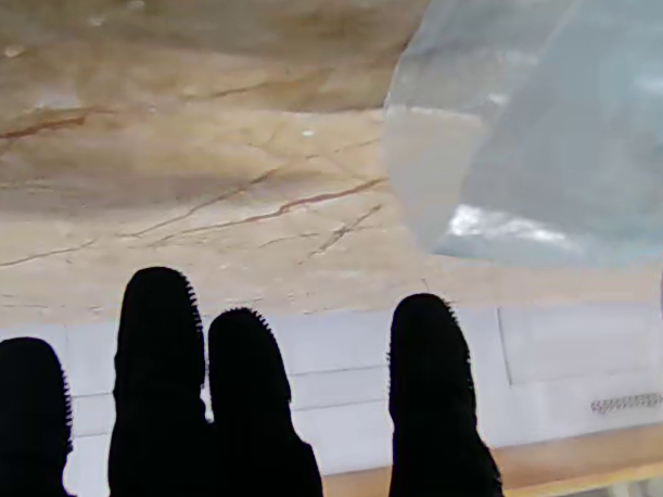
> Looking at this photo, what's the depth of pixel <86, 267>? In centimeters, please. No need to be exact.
25 centimeters.
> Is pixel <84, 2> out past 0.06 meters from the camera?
Yes.
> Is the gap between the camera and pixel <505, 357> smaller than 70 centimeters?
Yes.
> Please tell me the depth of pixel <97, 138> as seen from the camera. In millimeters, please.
146 millimeters from the camera.
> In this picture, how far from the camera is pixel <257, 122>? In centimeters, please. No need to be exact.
Around 15 centimeters.
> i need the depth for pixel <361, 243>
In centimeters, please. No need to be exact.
27 centimeters, roughly.
